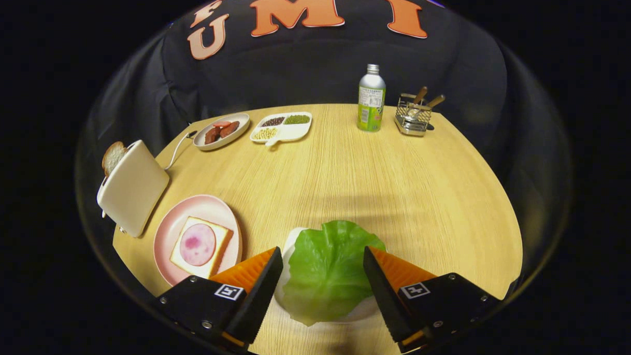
Is the divided dish at [282, 127] out past 55 centimetres from the camera?
[A] Yes
[B] No
[B] No

Distance of the point at [359, 97] from the lens?
[A] 34 centimetres
[B] 13 centimetres
[C] 21 centimetres
[A] 34 centimetres

Say how far the point at [402, 188] is from the divided dish at [282, 127].
[A] 33 centimetres
[B] 23 centimetres
[A] 33 centimetres

What distance separates the point at [287, 56] from the camera?
[A] 49 centimetres
[B] 32 centimetres
[A] 49 centimetres

Of the two, the point at [462, 179] and the point at [434, 235], which one is farther back?
[A] the point at [434, 235]
[B] the point at [462, 179]
[B] the point at [462, 179]

Distance of the point at [459, 132] from camera < 20 centimetres?
[A] No
[B] Yes
[A] No

